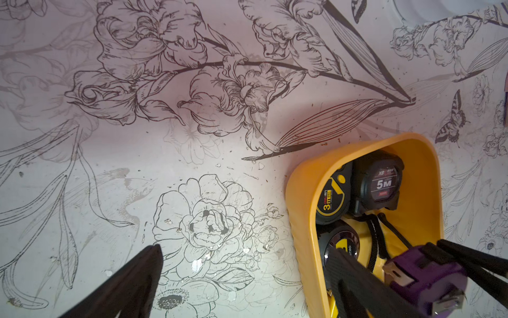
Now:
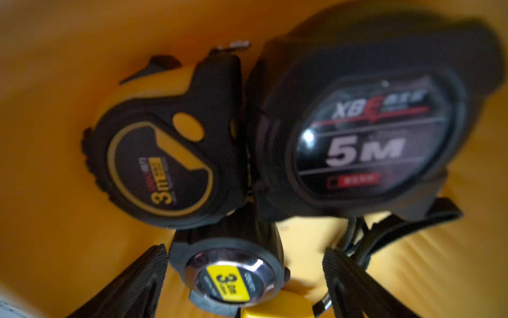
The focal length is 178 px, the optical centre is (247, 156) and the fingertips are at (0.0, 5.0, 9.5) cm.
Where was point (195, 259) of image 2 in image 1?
[332, 239]
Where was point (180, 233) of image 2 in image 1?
[323, 228]
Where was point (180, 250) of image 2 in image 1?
[326, 235]
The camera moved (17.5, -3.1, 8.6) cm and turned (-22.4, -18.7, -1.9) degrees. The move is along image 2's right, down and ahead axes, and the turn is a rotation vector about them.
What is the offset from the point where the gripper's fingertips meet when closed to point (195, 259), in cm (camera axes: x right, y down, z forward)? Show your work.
Same point in image 1: (332, 239)
Lens distortion: small
Without the rotation = (332, 239) rotated by (22.4, 18.7, 1.9) degrees = (402, 177)
Shift in x = 402 - 195 = 207 px
Pixels from centre = 402 - 247 = 155 px
Depth = (focal length × move right - pixels from centre × move ahead) / shift = (178 × 17.5 - 155 × 8.6) / 207 = (3115 - 1333) / 207 = 1782 / 207 = 8.6 cm
Right of the camera ≈ -2.5 cm
Down from the camera ≈ 4.7 cm
Offset = (right, down, depth) - fingertips = (-2.5, 4.7, 8.6) - (0.0, 5.0, 9.5) = (-2.5, -0.3, -0.9) cm
Between the fingers? maybe
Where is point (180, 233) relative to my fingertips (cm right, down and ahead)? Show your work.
Same point in image 1: (323, 228)
Lens distortion: small
Without the rotation = (323, 228) rotated by (22.4, 18.7, 1.9) degrees = (393, 165)
Shift in x = 393 - 180 = 213 px
Pixels from centre = 393 - 247 = 146 px
Depth = (focal length × move right - pixels from centre × move ahead) / shift = (178 × 17.5 - 146 × 8.6) / 213 = (3115 - 1255.6) / 213 = 1859.4 / 213 = 8.7 cm
Right of the camera ≈ -3.3 cm
Down from the camera ≈ 3.5 cm
Offset = (right, down, depth) - fingertips = (-3.3, 3.5, 8.7) - (0.0, 5.0, 9.5) = (-3.3, -1.5, -0.8) cm
Between the fingers? maybe
